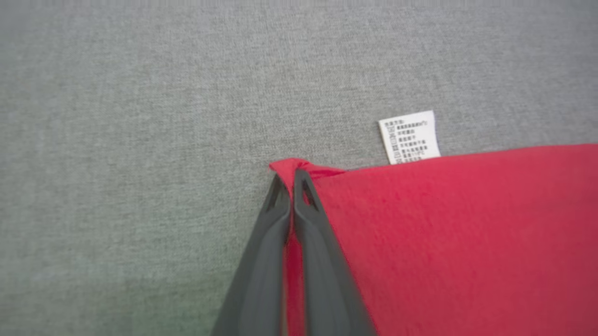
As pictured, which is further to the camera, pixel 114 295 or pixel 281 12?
pixel 281 12

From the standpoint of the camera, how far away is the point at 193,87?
11.2cm

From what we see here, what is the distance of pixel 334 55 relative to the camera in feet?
0.389

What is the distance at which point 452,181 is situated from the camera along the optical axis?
10.2cm

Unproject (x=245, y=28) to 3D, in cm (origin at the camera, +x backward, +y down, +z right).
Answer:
(-12.3, -7.3, -2.8)

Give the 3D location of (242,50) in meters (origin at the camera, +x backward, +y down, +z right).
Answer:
(-0.118, -0.059, -0.029)

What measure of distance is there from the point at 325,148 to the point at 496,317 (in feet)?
0.332

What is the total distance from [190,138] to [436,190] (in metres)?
0.114

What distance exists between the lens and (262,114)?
109 millimetres

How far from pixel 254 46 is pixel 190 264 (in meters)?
0.108

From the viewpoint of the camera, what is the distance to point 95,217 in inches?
3.74

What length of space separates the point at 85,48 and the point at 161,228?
11.0 centimetres

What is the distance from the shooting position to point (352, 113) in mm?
110

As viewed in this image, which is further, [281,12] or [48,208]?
[281,12]

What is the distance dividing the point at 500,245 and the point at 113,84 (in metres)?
0.198

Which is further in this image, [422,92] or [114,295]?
[422,92]

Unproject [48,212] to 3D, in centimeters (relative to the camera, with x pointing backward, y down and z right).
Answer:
(-9.5, 2.2, -11.1)

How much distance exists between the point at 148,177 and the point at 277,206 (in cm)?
6.3

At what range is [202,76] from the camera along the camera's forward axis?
113 millimetres

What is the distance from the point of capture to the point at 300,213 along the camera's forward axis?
77 mm

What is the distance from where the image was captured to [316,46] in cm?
12.0
